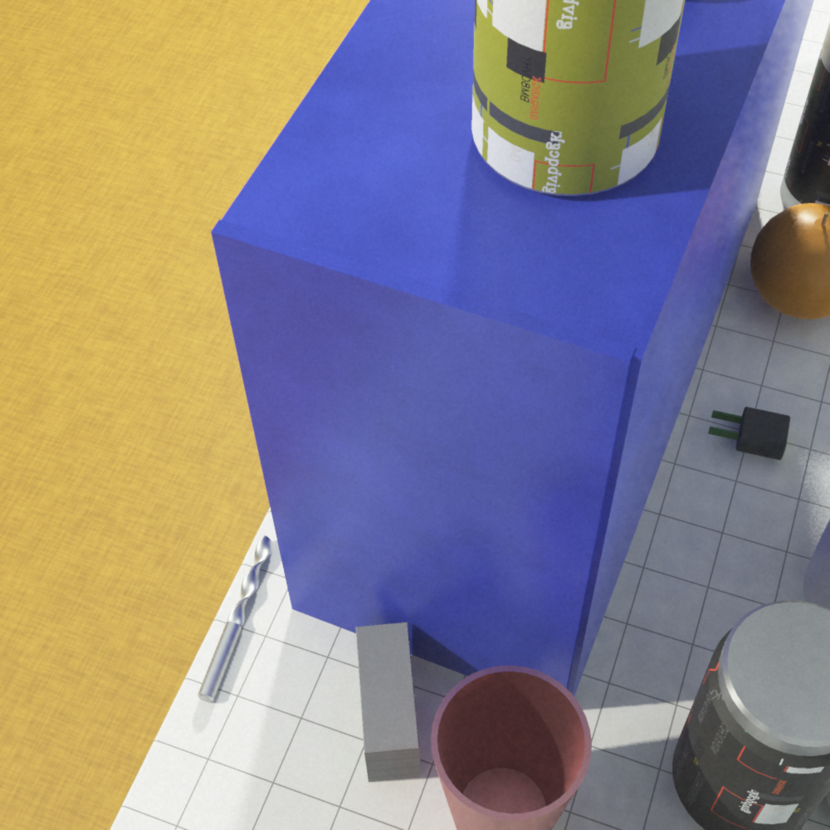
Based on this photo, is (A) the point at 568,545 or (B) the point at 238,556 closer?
(A) the point at 568,545

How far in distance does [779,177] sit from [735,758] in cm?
49.6

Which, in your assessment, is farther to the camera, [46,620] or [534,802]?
[46,620]

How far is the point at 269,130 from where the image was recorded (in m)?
1.989

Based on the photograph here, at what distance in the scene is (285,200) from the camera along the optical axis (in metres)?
0.501

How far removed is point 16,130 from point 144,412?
59.0 centimetres

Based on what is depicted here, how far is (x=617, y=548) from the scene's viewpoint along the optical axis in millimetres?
662

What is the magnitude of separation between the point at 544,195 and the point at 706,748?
28.1 cm

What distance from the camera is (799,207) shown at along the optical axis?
2.753 ft

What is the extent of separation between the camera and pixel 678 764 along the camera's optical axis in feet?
2.199

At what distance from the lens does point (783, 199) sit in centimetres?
92.7

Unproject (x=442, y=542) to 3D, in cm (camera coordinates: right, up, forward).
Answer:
(1.3, -6.0, 61.4)

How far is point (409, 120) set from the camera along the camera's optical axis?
1.722 ft

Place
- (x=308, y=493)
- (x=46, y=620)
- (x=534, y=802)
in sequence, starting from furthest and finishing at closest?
(x=46, y=620) > (x=534, y=802) > (x=308, y=493)

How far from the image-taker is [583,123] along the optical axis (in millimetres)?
464

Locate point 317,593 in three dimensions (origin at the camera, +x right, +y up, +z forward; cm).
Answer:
(-5.4, -9.9, 72.1)

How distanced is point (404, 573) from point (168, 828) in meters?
0.186
